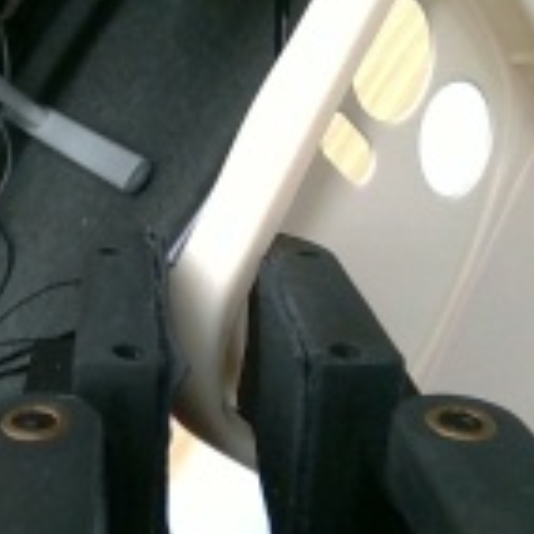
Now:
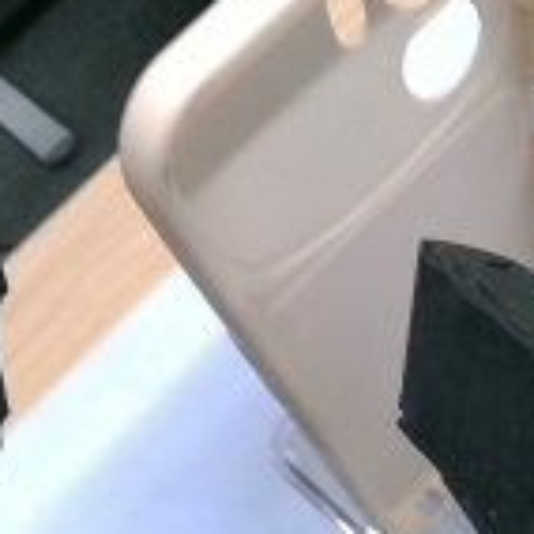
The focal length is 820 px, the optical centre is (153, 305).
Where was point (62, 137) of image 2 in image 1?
[135, 163]
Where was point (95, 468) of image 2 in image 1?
[234, 527]
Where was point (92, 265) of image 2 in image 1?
hidden
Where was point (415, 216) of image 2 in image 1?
[424, 353]
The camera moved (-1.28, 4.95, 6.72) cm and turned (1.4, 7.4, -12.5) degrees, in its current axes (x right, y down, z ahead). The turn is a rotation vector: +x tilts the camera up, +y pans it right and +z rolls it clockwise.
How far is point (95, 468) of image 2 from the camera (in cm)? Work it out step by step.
Same point in image 1: (234, 527)
Lens distortion: small
Without the rotation = (234, 527) rotated by (-1.4, -7.4, 12.5) degrees = (76, 549)
Disparity in y = 549 - 468 = 81 px
Pixels from centre = 549 - 305 = 244 px
Depth = (focal length * move down - pixels from centre * move ahead) / disparity = (820 * 4.95 - 244 * 6.72) / 81 = (4059 - 1639.68) / 81 = 2419.32 / 81 = 29.9 cm
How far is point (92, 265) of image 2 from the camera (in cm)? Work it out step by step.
Same point in image 1: hidden, so can't triangulate
Depth by eye: about 36.9 cm
